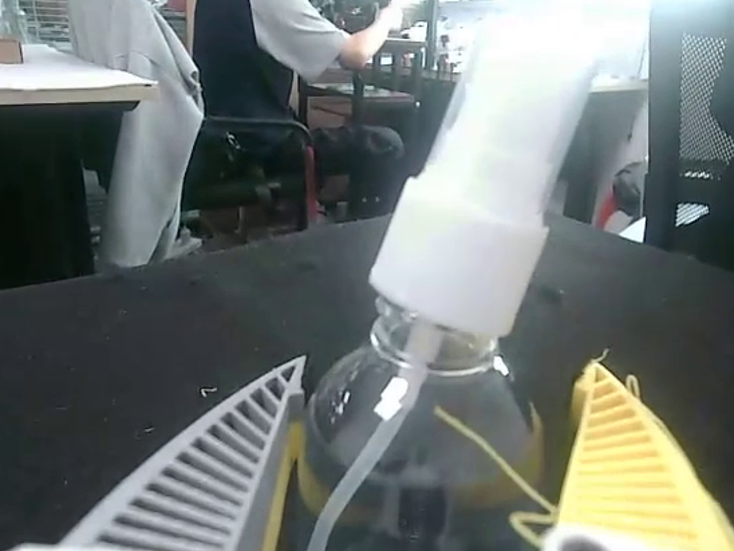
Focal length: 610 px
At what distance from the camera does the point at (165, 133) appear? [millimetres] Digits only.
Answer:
1430
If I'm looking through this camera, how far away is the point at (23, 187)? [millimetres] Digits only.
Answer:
1198
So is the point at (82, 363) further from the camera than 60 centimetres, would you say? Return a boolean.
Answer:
false
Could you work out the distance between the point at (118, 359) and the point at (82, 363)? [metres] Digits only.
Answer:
0.014
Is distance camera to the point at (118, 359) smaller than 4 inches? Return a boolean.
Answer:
false
